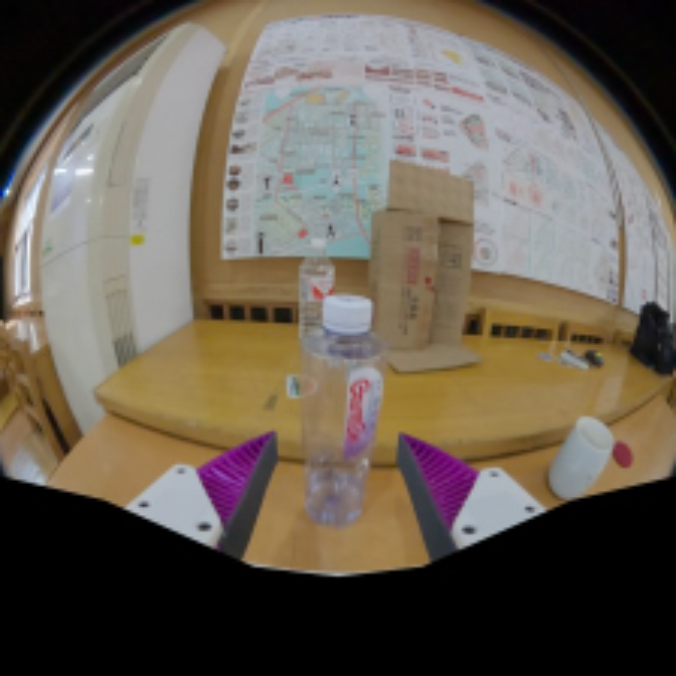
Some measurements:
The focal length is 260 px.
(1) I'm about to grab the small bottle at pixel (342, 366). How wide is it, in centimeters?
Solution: about 5.4 centimeters
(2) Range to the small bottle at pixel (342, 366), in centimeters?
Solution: about 16.3 centimeters
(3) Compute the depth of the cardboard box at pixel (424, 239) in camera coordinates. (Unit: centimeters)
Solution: about 48.0 centimeters
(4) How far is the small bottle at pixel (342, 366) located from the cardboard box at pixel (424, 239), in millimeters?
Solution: about 415 millimeters
